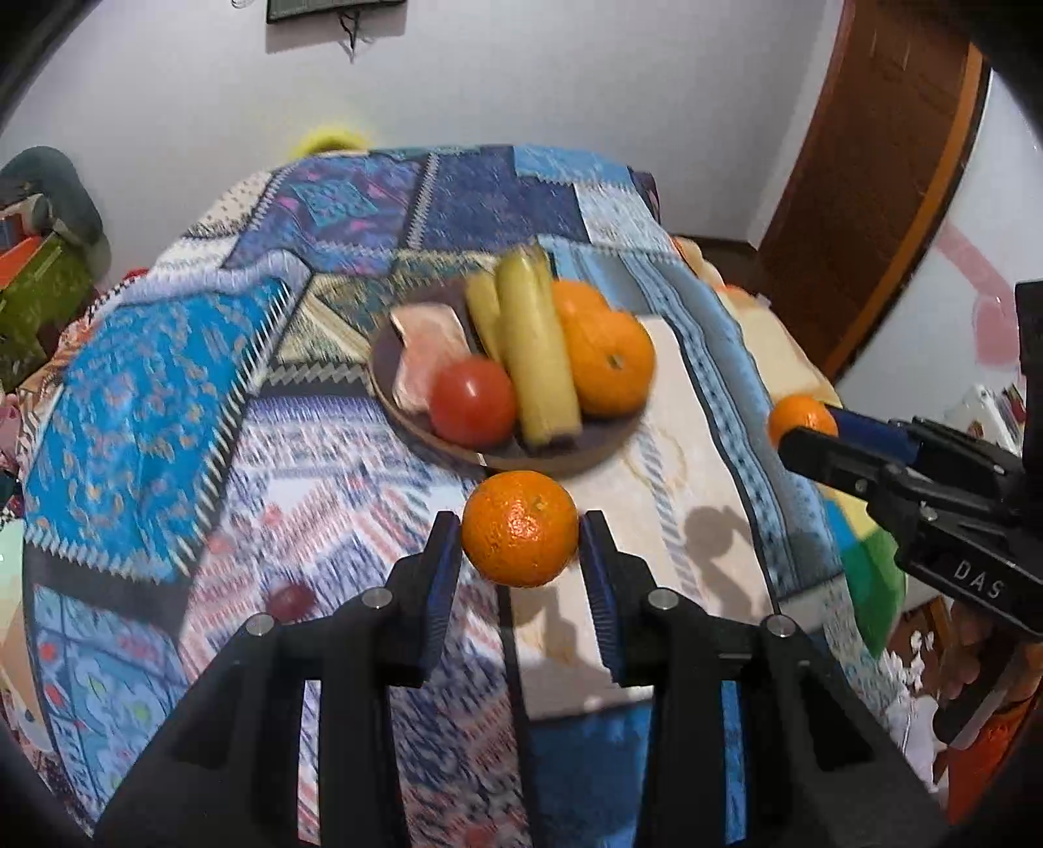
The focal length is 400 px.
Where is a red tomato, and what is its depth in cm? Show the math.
Location: (472, 410)
Edges: (462, 445), (486, 358)
Size in pixels = sqrt((486 - 462)^2 + (445 - 358)^2) = 90 px
Physical size: about 4.6 cm
Distance = focal length * physical size / size in pixels = 400 * 4.6 / 90 = 20.4 cm
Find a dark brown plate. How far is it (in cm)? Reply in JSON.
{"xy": [599, 439], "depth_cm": 23.8}
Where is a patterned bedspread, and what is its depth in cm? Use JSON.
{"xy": [212, 454], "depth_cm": 18.6}
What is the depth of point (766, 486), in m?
0.250
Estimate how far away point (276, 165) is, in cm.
87.1
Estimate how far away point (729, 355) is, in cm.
33.2
